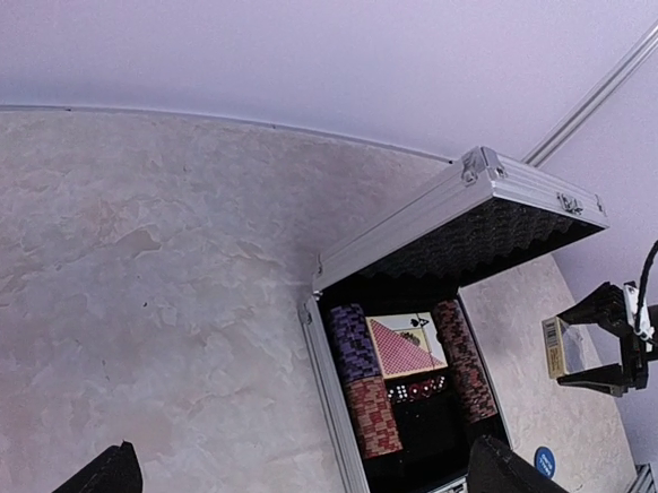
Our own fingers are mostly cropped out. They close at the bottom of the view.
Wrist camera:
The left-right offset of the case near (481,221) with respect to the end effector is 13.1 centimeters right.
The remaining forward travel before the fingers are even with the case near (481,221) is 19.1 centimeters.
